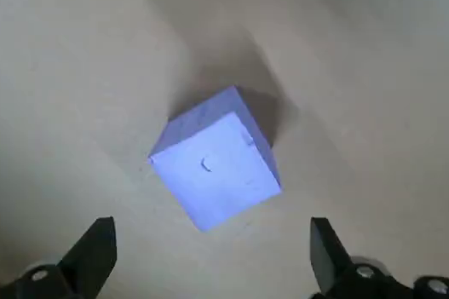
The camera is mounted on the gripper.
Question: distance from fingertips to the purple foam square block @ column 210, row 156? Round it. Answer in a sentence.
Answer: From the end effector fingertips to the purple foam square block @ column 210, row 156 it is 4 cm.

